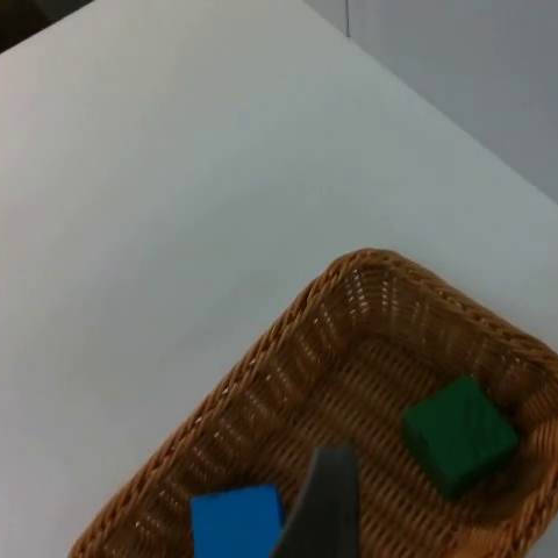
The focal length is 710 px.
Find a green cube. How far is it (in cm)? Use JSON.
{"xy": [459, 434], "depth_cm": 41.2}
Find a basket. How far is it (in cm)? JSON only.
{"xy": [284, 337], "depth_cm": 45.0}
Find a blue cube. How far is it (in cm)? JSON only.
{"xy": [237, 521], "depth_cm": 39.9}
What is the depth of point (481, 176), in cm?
57.4
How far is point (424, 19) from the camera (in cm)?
55.0
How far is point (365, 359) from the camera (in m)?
0.493
